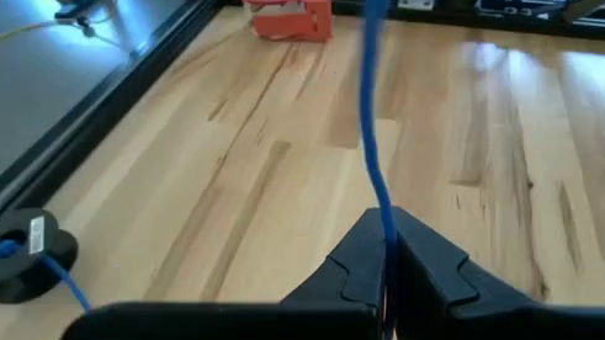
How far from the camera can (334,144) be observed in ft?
1.352

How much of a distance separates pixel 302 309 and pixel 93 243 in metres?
0.375

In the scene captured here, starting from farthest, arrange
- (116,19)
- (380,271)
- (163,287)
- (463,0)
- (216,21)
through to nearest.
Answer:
1. (116,19)
2. (216,21)
3. (463,0)
4. (163,287)
5. (380,271)

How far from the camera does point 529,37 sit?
1.690 ft

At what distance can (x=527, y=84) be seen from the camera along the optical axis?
44.9cm

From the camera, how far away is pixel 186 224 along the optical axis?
363mm

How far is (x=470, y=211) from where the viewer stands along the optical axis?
1.114ft

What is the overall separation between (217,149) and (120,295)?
6.41 inches

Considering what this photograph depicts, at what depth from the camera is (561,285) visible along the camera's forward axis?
0.940ft

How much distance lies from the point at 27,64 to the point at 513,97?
8.129 ft

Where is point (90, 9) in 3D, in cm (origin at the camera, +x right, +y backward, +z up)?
(-132.5, -259.4, 101.4)

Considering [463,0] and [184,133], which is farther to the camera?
[463,0]

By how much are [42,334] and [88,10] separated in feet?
9.174

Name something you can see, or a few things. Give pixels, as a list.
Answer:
- cord (371, 118)

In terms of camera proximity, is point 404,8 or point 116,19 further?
point 116,19

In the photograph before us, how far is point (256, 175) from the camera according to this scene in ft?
1.290

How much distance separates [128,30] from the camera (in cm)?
236.3

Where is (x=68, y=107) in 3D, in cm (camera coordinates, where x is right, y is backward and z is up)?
(-106.6, -191.3, 28.7)
